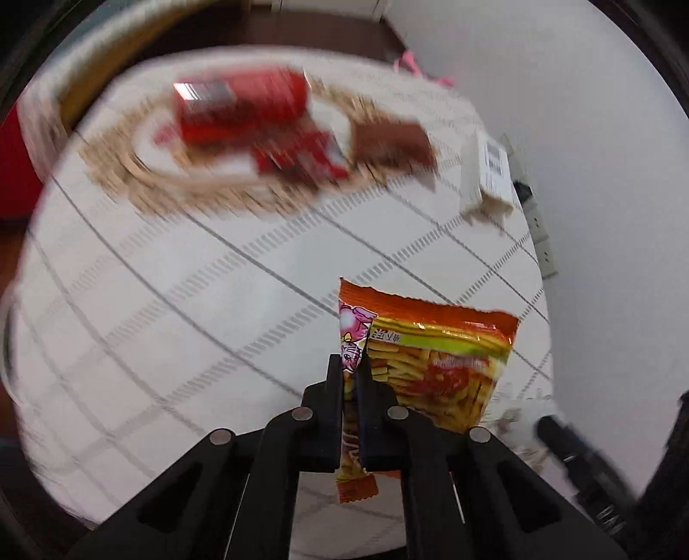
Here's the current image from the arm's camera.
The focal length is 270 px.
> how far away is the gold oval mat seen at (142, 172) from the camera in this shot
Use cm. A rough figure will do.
18 cm
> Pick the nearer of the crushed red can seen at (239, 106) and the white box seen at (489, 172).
the crushed red can
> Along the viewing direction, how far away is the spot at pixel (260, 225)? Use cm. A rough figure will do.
20 cm
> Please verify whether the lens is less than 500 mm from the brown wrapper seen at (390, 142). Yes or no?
yes
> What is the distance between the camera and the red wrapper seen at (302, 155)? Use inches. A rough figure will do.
8 in
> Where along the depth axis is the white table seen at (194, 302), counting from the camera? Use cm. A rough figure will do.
17 cm
